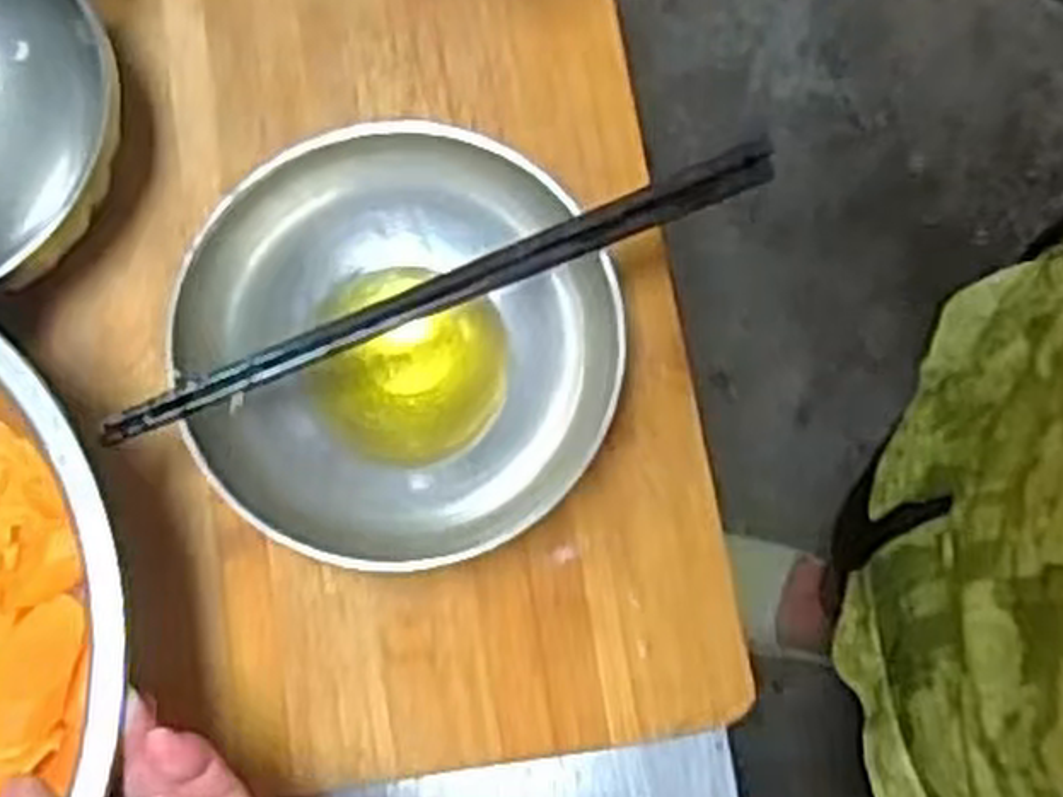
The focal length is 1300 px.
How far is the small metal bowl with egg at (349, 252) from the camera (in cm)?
47.1
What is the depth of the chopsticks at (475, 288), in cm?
43.7
